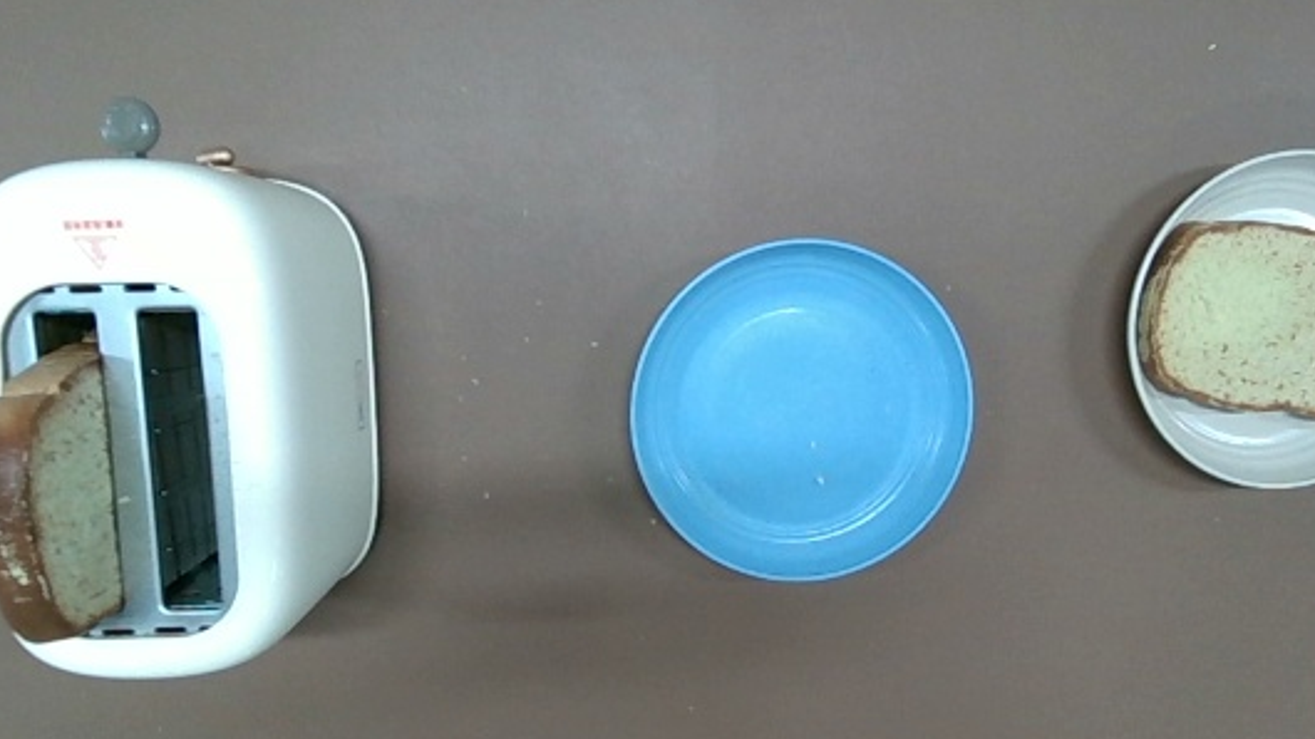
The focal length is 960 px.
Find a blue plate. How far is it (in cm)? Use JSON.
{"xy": [805, 383], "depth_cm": 56.7}
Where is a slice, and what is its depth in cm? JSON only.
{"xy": [1256, 313], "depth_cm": 55.8}
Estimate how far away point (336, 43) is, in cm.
53.4
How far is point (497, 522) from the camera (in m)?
0.576
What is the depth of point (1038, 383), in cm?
58.1
